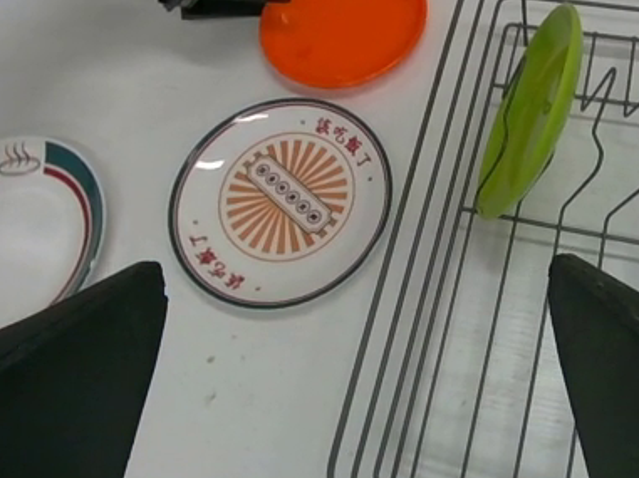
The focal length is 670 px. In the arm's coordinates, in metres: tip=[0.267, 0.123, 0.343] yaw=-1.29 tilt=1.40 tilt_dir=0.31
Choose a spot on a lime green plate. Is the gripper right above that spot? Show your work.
Lime green plate: at (530, 108)
Spot straight below the gripper: (457, 461)
Gap right in the picture ≈ 0.067 m
Gap up in the picture ≈ 0.198 m
Picture right, in the arm's axes = (cos(yaw), sin(yaw)) = (cos(-1.29), sin(-1.29)) = (0.277, -0.961)
Picture up, in the arm's axes = (-sin(yaw), cos(yaw)) = (0.961, 0.277)
Move = gap right × picture right + gap up × picture up = 0.067 × (0.277, -0.961) + 0.198 × (0.961, 0.277) = (0.209, -0.010) m
Goal = tip + move = (0.267, 0.123) + (0.209, -0.010) = (0.476, 0.113) m
Length of the move = √(0.209² + (-0.010)²) = 0.209 m
Lined up (within 0.02 m)? 0.209 ≥ 0.02, so no
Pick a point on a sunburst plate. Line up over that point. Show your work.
Sunburst plate: at (280, 200)
Spot straight below the gripper: (457, 461)
Gap right in the picture ≈ -0.126 m
Gap up in the picture ≈ 0.195 m
Picture right, in the arm's axes = (cos(yaw), sin(yaw)) = (cos(-1.29), sin(-1.29)) = (0.277, -0.961)
Picture up, in the arm's axes = (-sin(yaw), cos(yaw)) = (0.961, 0.277)
Move = gap right × picture right + gap up × picture up = -0.126 × (0.277, -0.961) + 0.195 × (0.961, 0.277) = (0.152, 0.175) m
Goal = tip + move = (0.267, 0.123) + (0.152, 0.175) = (0.419, 0.298) m
Length of the move = √(0.152² + 0.175²) = 0.232 m
Lined up already (within 0.02 m)? 0.232 ≥ 0.02, so no
